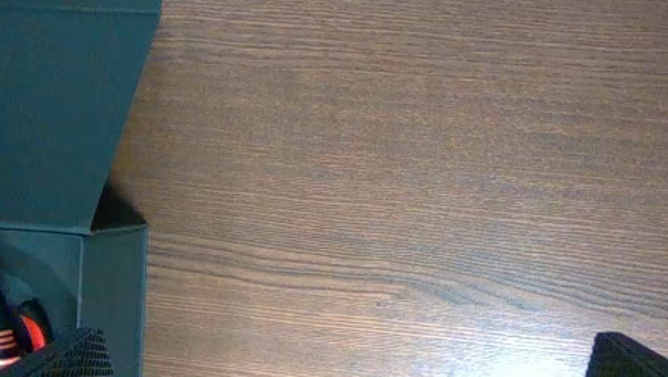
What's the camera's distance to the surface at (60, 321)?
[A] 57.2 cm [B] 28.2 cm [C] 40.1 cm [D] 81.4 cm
[C]

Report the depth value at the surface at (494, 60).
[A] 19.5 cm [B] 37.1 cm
[B]

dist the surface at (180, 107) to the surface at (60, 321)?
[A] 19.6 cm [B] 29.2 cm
[A]

